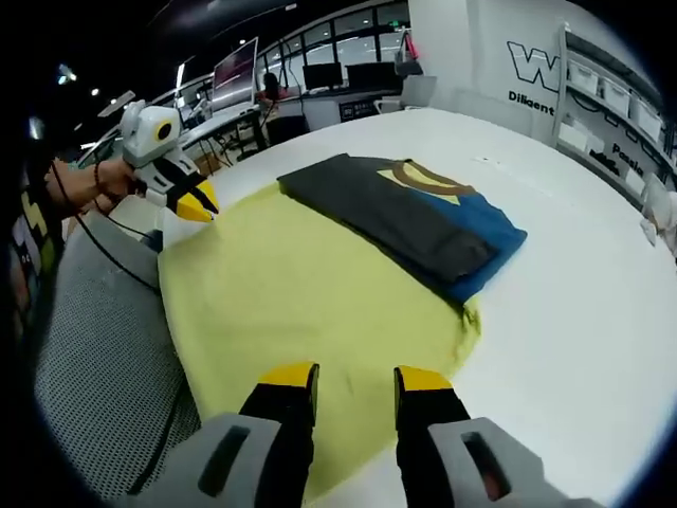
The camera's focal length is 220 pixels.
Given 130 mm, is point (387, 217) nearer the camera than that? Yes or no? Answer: No
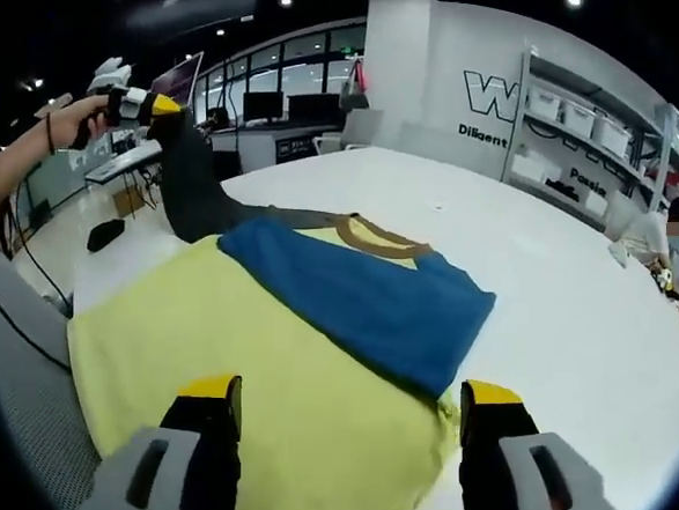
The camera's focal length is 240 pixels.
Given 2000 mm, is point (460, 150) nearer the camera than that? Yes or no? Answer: Yes
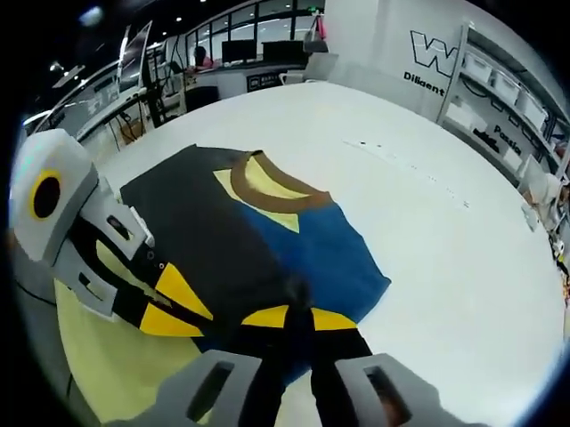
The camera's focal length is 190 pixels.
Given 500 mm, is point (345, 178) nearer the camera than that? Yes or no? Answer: Yes
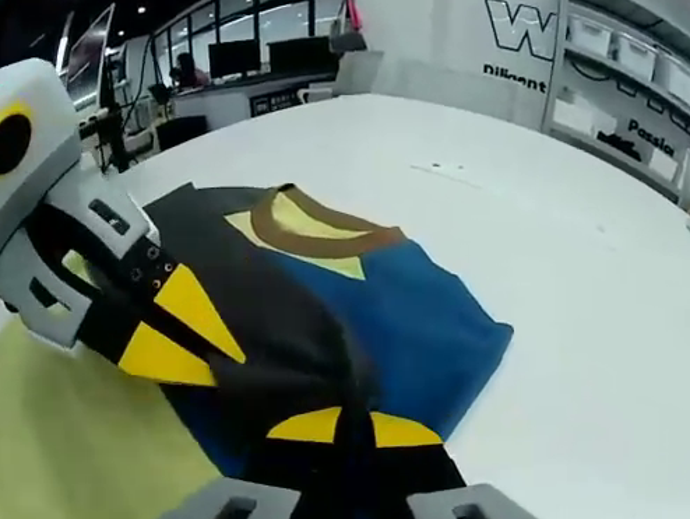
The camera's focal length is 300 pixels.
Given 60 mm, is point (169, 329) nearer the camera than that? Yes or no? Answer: No
